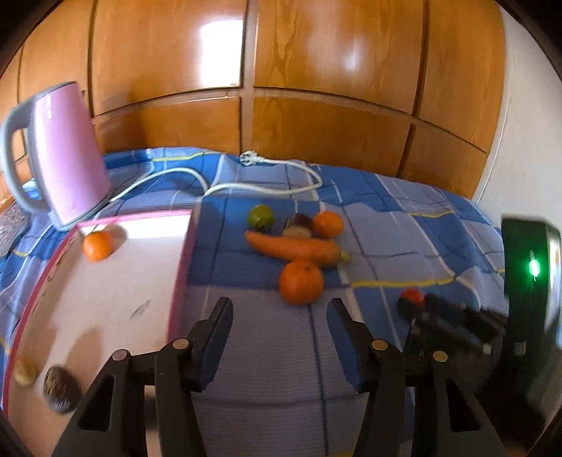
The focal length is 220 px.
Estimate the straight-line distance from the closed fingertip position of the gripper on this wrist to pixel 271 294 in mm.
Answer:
67

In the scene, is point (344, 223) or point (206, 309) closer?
point (206, 309)

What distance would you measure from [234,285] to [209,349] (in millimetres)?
125

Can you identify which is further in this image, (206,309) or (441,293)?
(441,293)

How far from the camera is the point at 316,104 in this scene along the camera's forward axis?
14.47 inches

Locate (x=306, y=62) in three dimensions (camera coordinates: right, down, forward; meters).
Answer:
(0.053, -0.353, 0.305)

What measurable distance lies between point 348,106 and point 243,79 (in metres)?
0.222

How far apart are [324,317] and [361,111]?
1.394 feet

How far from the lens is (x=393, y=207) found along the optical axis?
34.3cm

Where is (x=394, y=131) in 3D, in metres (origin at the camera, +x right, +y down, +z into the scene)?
(0.270, -0.265, 0.404)

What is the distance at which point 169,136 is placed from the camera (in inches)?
15.00

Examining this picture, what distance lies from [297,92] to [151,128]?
31.9 centimetres

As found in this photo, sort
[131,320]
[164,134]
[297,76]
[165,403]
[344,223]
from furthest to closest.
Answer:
[164,134] > [297,76] > [344,223] > [131,320] > [165,403]

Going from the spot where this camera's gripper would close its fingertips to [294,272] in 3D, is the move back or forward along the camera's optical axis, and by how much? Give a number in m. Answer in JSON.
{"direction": "forward", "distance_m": 0.051}

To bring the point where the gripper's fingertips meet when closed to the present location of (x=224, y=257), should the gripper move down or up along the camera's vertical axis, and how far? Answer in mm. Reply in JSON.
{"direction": "up", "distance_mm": 21}

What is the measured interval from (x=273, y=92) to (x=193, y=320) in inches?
16.30

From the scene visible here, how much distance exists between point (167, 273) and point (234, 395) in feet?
0.431

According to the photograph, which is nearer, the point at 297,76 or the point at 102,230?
the point at 102,230

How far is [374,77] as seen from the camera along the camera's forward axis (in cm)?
31.9

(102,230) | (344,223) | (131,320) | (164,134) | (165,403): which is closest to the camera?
(165,403)

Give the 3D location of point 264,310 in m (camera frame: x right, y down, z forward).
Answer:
(-0.013, 0.057, 0.182)

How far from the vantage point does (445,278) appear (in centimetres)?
22.5

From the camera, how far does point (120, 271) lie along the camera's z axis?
18.7 cm

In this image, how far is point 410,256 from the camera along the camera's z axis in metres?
0.252

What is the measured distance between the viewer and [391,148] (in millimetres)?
432

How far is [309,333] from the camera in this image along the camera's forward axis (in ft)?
0.551

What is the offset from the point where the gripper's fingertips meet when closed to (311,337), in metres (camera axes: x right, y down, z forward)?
(0.027, 0.041, 0.034)
